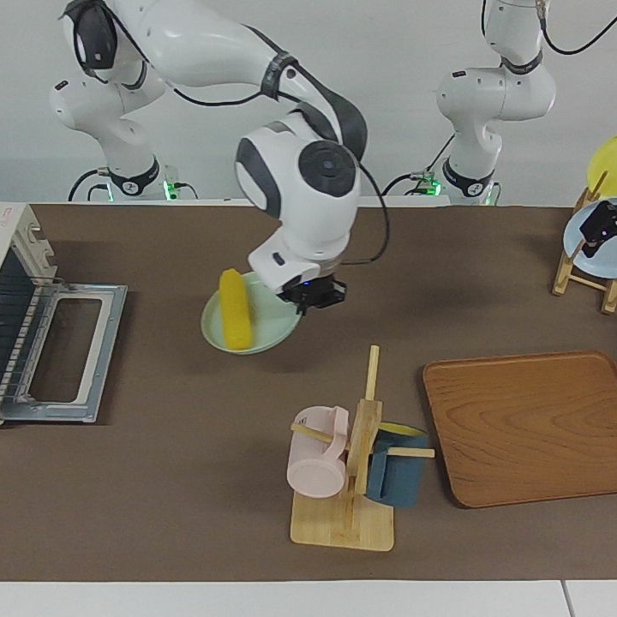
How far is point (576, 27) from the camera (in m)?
1.557
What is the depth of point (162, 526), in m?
0.825
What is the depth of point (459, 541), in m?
0.822
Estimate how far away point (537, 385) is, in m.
0.973
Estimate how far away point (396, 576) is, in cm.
78.4
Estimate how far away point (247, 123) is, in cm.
177.1
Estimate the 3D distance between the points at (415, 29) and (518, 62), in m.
0.578
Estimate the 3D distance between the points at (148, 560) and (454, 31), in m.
1.568
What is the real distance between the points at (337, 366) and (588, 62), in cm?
135.5
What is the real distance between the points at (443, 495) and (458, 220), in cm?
63.8
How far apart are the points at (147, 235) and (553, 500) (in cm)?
94.8
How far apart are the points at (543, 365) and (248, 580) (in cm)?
64.9
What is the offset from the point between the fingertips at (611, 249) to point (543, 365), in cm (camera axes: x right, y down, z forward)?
-1.8, 19.8, 18.5
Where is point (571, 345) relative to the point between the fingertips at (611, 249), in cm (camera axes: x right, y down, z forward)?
4.9, 16.3, 21.6
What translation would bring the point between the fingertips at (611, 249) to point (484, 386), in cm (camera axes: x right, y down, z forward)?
-14.0, 23.3, 15.8
